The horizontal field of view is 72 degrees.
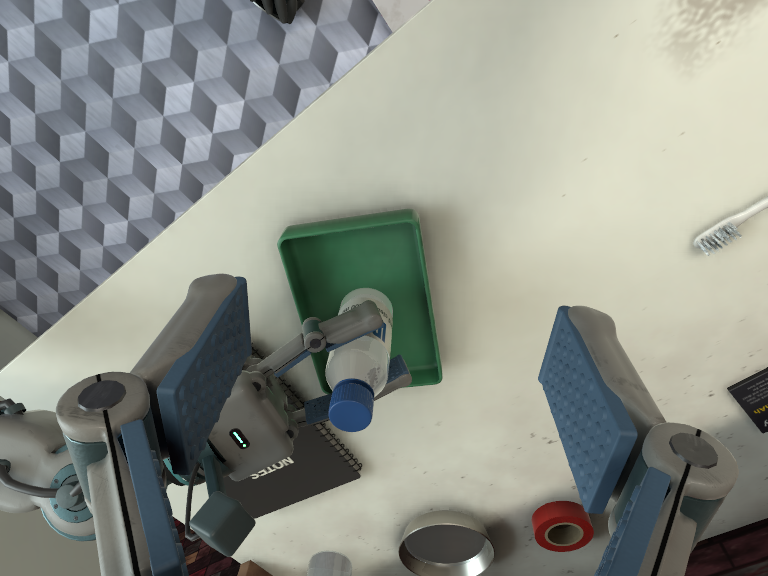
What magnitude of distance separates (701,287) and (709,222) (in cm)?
5.8

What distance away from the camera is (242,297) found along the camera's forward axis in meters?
0.134

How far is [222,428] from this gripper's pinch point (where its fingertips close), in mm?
259

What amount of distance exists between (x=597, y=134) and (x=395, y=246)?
168 mm

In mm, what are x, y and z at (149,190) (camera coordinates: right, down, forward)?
(-550, -229, 1229)

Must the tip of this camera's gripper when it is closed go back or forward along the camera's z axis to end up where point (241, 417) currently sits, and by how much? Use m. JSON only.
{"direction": "forward", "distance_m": 0.218}

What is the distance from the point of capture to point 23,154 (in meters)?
1.202

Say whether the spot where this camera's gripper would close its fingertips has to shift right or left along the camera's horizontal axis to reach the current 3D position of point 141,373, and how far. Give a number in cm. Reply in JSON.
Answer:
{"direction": "left", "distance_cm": 5.0}

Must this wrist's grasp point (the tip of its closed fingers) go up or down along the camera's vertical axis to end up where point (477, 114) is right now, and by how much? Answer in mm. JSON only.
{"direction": "up", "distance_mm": 136}

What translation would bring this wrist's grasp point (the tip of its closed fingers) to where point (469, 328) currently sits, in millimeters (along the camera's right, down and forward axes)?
(72, 22, 326)

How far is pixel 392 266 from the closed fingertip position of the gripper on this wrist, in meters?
0.297

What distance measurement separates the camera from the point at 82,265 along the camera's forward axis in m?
1.345

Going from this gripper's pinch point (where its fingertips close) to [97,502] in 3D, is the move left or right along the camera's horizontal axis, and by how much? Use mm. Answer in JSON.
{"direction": "left", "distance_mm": 50}

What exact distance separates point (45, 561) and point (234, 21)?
126.1 cm

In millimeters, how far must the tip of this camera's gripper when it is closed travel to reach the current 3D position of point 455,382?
371

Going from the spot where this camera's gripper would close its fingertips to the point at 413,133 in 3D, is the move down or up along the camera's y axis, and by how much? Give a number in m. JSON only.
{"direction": "up", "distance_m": 0.125}

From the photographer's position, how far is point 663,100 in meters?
0.357

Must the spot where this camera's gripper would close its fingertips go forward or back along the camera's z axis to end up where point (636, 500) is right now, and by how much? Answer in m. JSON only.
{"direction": "back", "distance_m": 0.051}

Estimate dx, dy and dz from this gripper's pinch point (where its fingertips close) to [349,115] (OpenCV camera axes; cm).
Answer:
(-2.8, -13.7, 23.9)

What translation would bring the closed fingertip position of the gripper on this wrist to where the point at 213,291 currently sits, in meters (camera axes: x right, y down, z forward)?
(-0.044, -0.013, -0.010)
